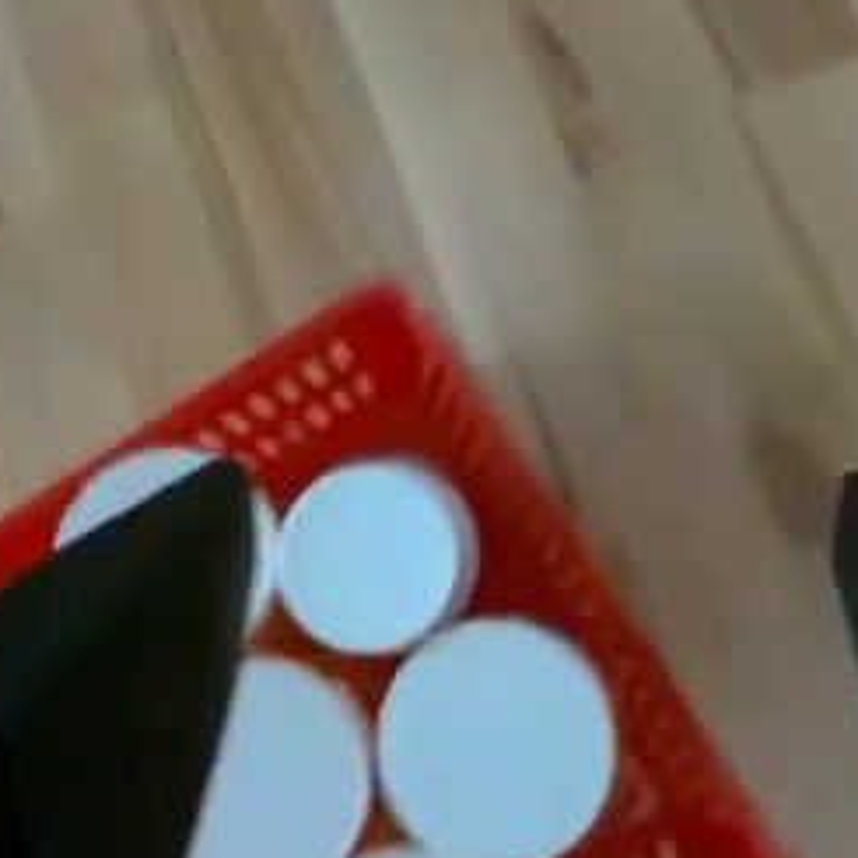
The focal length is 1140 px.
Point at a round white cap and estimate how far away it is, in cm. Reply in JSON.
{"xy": [495, 726], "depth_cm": 21.2}
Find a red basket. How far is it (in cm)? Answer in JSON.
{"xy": [355, 390], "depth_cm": 25.3}
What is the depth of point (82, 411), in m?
0.30
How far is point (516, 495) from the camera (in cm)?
23.6
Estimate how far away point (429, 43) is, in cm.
31.7
